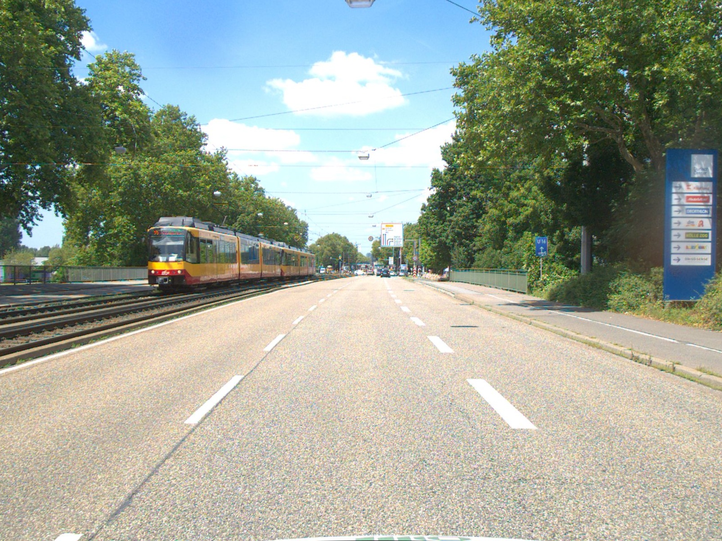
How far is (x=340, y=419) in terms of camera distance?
7227 millimetres

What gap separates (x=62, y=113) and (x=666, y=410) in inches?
1544

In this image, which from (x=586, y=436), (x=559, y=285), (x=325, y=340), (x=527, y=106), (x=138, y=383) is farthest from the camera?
(x=559, y=285)

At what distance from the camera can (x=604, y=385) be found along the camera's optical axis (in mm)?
9524

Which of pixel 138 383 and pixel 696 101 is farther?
pixel 696 101

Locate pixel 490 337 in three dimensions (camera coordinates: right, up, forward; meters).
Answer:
(2.81, -1.39, 15.71)

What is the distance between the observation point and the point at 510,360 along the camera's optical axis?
1183 cm

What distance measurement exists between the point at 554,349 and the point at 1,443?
10112mm

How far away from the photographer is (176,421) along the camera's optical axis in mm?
6931

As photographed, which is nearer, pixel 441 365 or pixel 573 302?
pixel 441 365

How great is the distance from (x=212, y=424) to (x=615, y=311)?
1892cm

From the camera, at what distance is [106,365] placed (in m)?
10.7

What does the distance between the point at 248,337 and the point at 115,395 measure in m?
6.77

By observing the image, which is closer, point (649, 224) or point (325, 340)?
point (325, 340)

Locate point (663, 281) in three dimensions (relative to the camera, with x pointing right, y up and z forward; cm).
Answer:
(945, -35, 2262)

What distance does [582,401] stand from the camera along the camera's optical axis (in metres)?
8.26

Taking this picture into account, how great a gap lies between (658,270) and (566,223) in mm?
12065

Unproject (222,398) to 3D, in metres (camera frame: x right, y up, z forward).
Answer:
(-1.55, -1.37, 8.23)

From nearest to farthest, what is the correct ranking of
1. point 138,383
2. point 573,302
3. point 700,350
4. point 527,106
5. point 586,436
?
1. point 586,436
2. point 138,383
3. point 700,350
4. point 527,106
5. point 573,302

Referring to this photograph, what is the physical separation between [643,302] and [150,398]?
17442 mm

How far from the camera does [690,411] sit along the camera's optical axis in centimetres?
785

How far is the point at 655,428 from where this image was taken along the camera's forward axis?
6987 mm

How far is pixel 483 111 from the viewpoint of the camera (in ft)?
79.1
